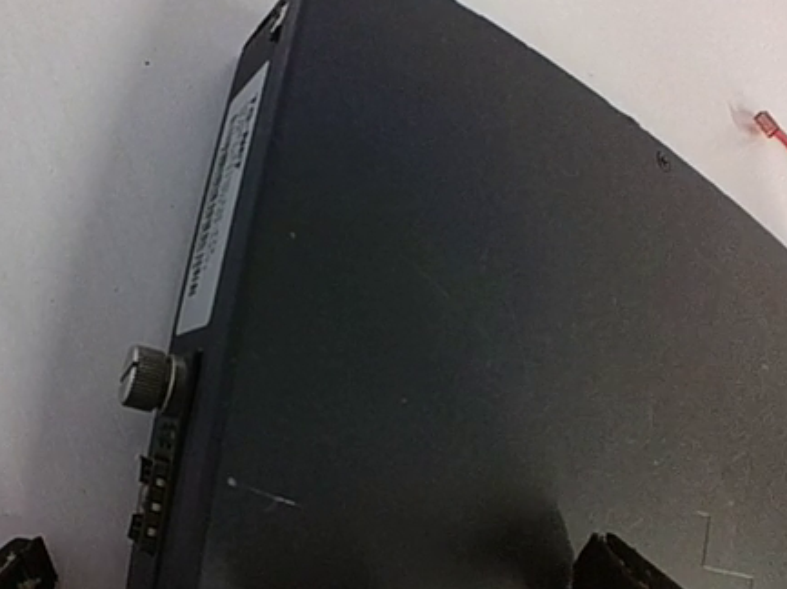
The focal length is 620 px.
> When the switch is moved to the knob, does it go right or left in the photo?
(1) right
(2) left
2
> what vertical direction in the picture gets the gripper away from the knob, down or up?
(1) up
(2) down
2
